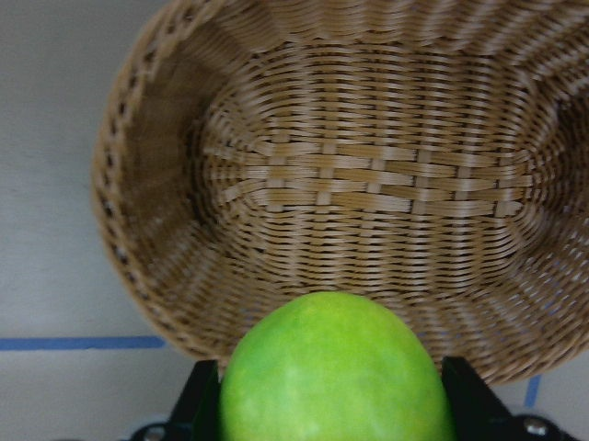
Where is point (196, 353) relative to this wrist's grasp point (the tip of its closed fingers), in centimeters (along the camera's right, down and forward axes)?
(-7.0, 1.9, 8.8)

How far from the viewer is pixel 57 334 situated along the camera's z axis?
0.293m

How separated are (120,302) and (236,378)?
0.177 meters

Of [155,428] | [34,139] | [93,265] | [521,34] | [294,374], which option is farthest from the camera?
[93,265]

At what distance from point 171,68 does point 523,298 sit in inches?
10.55

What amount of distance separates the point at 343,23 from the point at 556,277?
214 mm

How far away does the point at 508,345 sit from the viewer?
0.917 ft

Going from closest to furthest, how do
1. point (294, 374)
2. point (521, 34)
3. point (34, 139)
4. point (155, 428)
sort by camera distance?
point (155, 428), point (294, 374), point (521, 34), point (34, 139)

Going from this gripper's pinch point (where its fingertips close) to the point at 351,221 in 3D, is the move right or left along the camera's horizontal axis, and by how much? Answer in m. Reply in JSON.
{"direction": "right", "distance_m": 0.024}

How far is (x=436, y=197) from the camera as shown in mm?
284

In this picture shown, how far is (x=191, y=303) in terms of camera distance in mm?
261

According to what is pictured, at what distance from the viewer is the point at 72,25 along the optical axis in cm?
24.7

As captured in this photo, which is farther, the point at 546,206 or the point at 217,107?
the point at 546,206

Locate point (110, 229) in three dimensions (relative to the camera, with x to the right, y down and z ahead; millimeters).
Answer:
(-103, 5, 237)

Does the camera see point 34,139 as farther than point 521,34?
Yes

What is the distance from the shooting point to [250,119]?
0.266 m

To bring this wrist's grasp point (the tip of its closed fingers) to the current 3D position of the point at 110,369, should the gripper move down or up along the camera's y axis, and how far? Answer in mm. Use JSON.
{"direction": "down", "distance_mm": 49}

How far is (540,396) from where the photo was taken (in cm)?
35.1

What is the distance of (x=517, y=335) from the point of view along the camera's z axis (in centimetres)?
28.1

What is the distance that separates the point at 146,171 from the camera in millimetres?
248

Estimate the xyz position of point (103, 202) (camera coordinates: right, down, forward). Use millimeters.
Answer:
(-104, -10, 232)

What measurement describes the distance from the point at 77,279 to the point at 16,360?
76 millimetres

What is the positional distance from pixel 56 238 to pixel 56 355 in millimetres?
85

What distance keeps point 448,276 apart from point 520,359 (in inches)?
2.66

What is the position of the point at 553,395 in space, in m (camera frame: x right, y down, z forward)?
(0.213, 0.145, 0.352)

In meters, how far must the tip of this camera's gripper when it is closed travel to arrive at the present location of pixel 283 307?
0.030
